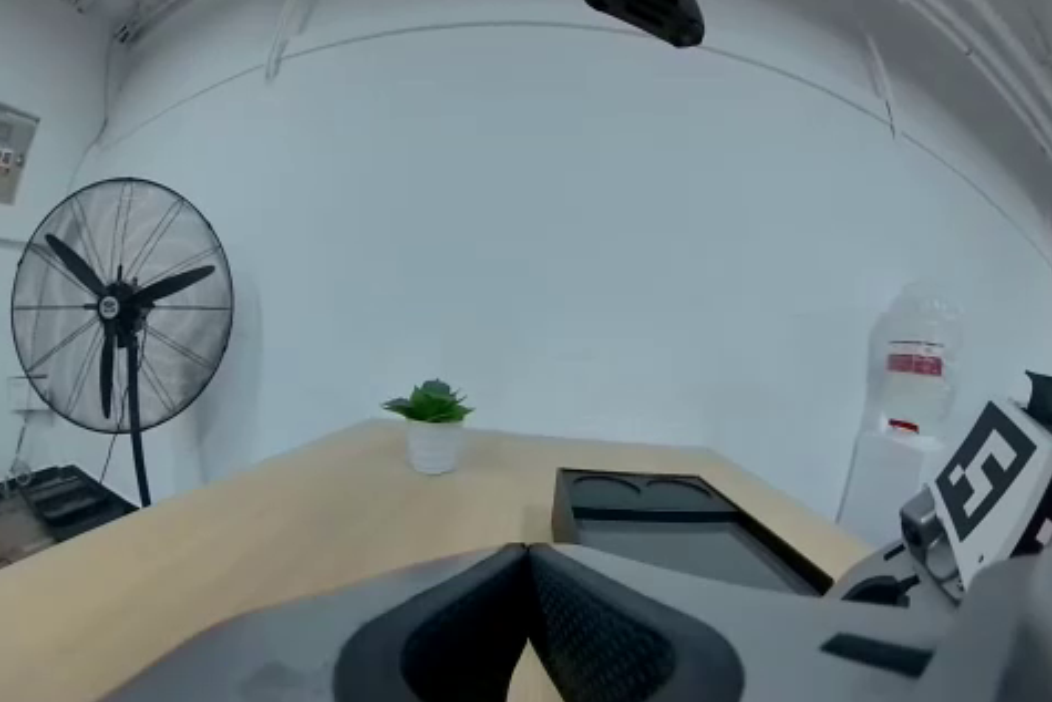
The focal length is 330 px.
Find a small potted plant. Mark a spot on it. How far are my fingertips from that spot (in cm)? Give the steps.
Where the fingertips would meet: pixel (542, 535), depth ≈ 11.0 cm
Small potted plant: pixel (435, 413), depth ≈ 53.4 cm
Forward = object depth - fingertip depth = 53.4 - 11.0 = 42.4 cm
Right of the fingertips ≈ -14.5 cm
Down from the fingertips ≈ -0.2 cm
Straight-line distance = √(forward² + right² + down²) = √(42.4² + (-14.5)² + (-0.2)²) = 44.8 cm
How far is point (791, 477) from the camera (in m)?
0.871
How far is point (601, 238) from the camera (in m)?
0.848
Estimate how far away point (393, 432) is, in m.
0.781
